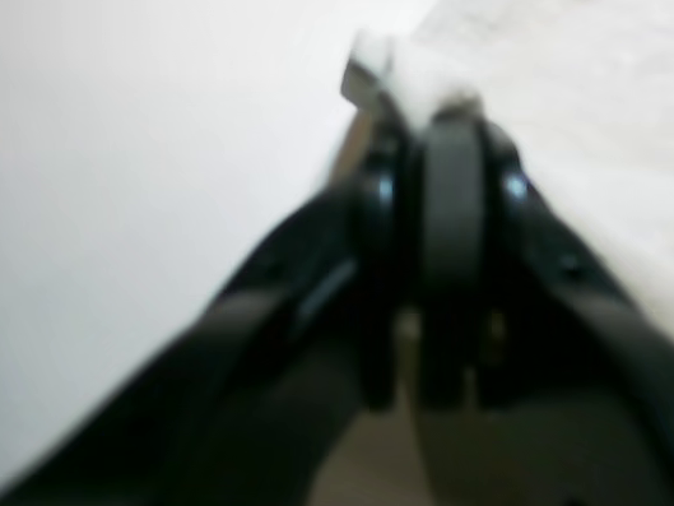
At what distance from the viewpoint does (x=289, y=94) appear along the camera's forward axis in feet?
0.866

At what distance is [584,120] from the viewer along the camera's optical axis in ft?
0.840

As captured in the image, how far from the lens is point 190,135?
0.258 meters

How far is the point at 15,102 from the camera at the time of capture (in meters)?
0.264

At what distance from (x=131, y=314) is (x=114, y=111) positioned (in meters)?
0.078

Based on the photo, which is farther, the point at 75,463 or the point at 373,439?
the point at 373,439

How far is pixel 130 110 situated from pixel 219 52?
0.040m

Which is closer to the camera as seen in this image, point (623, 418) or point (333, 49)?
point (623, 418)

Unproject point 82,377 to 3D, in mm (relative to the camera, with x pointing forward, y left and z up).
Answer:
(229, 77, -38)

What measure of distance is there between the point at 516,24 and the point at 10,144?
0.196 m

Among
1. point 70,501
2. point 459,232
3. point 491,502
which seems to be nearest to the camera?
point 70,501

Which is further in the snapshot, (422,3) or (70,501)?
(422,3)

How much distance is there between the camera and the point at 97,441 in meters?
0.064

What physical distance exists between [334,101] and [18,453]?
154mm

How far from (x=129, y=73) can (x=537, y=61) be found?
0.157 metres

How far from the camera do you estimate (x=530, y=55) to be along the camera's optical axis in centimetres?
26.7

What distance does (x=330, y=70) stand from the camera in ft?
0.876

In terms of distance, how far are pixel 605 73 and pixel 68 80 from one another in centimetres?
20.7

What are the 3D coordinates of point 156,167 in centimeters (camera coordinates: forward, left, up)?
(25.4, 6.3, 3.1)

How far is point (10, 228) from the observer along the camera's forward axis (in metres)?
0.247

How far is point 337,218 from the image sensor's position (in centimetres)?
9.8

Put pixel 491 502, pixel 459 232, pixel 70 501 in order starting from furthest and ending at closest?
pixel 491 502 → pixel 459 232 → pixel 70 501

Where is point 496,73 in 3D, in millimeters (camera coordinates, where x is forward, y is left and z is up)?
(264, -63, 71)
